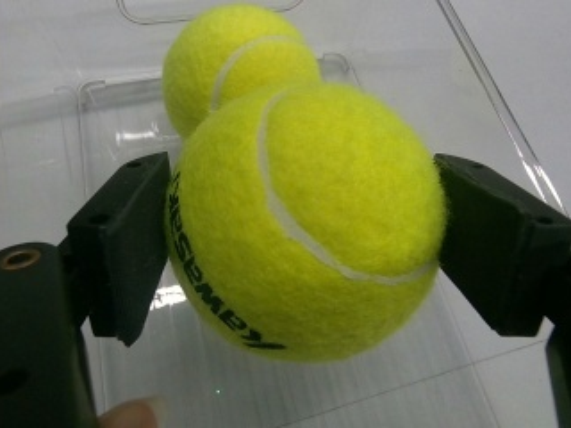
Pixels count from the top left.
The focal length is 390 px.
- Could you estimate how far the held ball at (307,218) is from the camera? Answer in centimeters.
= 7.6
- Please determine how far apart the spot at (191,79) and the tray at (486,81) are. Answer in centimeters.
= 18.7
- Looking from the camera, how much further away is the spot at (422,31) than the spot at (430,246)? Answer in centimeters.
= 16.1
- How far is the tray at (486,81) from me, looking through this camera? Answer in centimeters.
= 23.9
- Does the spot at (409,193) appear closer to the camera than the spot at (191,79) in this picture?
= Yes
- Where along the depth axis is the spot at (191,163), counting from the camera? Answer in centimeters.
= 8.8
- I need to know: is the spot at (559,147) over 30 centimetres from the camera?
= No
